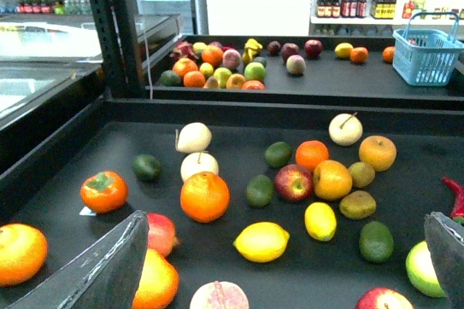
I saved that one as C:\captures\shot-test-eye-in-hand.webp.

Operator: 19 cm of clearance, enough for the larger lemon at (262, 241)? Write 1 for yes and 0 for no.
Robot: 1
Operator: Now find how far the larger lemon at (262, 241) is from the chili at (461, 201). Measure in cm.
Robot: Looks like 47.7 cm.
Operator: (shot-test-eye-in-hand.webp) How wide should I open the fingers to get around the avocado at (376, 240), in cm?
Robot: roughly 6.2 cm
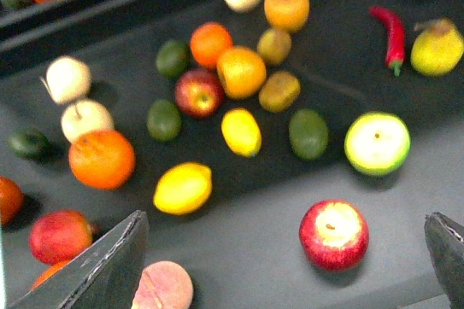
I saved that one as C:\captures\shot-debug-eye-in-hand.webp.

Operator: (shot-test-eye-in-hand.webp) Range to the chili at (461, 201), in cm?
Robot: Estimated at 75.5 cm.
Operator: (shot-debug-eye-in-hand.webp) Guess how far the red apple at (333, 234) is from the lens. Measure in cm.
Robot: It's about 40.8 cm away.
